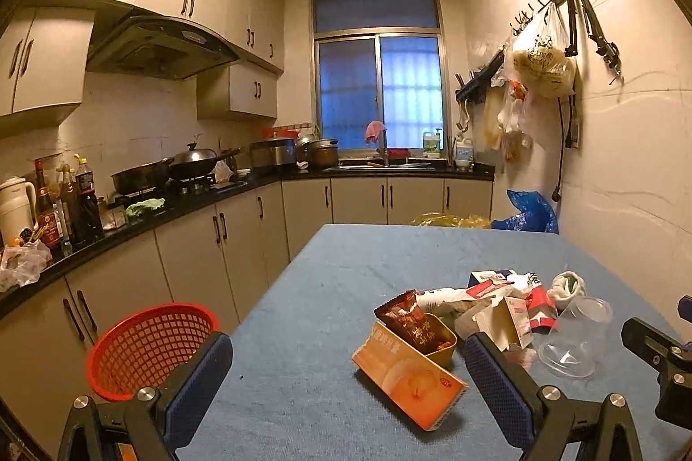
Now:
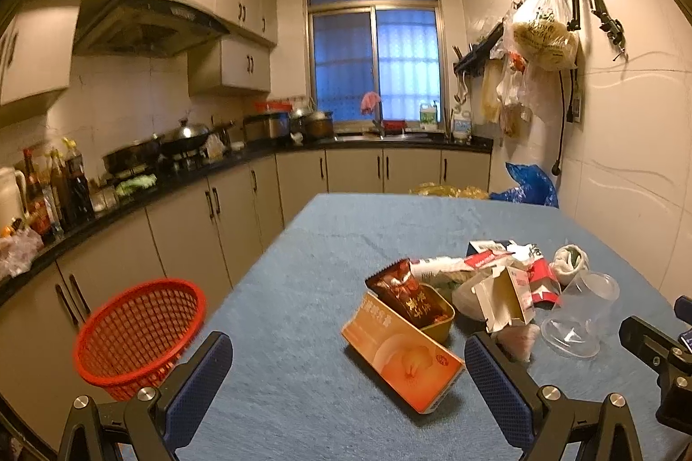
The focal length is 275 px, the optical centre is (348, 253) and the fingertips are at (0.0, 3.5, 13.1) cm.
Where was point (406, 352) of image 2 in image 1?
[412, 376]
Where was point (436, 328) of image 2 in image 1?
[440, 354]
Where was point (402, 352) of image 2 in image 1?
[408, 375]
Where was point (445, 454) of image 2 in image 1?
out of view
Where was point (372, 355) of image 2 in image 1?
[381, 379]
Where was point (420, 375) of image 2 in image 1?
[425, 396]
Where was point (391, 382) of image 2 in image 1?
[399, 403]
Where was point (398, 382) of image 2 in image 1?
[406, 402]
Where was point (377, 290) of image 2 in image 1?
[386, 320]
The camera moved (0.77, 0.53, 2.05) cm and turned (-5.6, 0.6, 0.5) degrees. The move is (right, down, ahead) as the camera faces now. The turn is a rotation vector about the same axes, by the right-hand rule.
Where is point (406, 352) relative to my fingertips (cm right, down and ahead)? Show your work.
In image 1: (412, 376)
Lens distortion: small
Corrected for the turn = (412, 376) rotated by (5.6, -0.6, -0.5) degrees = (408, 344)
Shift in y = 344 - 352 = -8 px, too small to triangulate
Depth ≈ 18.7 cm
Right of the camera ≈ 4.2 cm
Down from the camera ≈ 7.2 cm
Offset = (right, down, depth) - fingertips = (4.2, 7.2, 18.7) - (0.0, 3.5, 13.1) = (4.2, 3.7, 5.6) cm
Would closing now pinch that exact spot? no
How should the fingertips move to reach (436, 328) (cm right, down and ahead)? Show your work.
In image 1: (440, 354)
Lens distortion: small
Corrected for the turn = (440, 354) rotated by (5.6, -0.6, -0.5) degrees = (435, 323)
Shift in y = 323 - 328 = -5 px, too small to triangulate
Depth ≈ 22.6 cm
Right of the camera ≈ 7.7 cm
Down from the camera ≈ 6.6 cm
Offset = (right, down, depth) - fingertips = (7.7, 6.6, 22.6) - (0.0, 3.5, 13.1) = (7.7, 3.1, 9.5) cm
Would closing now pinch that exact spot? no
